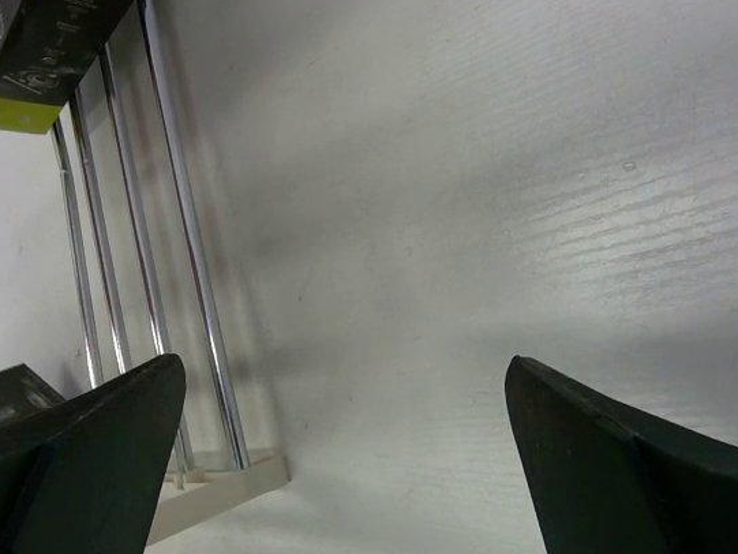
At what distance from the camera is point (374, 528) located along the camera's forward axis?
26.1 centimetres

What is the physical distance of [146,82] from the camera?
36.5 cm

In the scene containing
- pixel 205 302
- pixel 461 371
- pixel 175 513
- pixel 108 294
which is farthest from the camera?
pixel 108 294

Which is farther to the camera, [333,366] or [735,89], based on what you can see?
[333,366]

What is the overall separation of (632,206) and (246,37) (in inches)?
8.76

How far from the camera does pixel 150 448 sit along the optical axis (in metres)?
0.12

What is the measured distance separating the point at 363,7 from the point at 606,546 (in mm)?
229

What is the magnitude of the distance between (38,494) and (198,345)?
0.919 feet

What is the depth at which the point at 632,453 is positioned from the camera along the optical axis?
0.278 ft

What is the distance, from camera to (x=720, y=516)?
0.214ft

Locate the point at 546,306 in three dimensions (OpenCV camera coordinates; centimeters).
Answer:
(6.4, 1.1, 19.8)

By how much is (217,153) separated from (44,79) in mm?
143

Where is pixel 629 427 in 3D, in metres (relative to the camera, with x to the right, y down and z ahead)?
(0.044, 0.026, 0.092)

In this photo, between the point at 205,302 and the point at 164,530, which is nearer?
the point at 164,530

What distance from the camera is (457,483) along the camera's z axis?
0.23m

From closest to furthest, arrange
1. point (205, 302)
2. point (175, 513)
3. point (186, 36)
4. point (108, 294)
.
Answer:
1. point (175, 513)
2. point (205, 302)
3. point (186, 36)
4. point (108, 294)

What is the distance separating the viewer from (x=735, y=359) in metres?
0.16

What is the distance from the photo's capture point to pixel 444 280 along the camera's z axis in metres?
0.23

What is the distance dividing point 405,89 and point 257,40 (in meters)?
0.11

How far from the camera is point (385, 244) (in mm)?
243

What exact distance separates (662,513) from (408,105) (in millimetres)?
188

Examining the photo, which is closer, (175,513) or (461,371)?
(461,371)

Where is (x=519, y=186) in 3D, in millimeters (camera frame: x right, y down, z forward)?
(55, -33, 202)
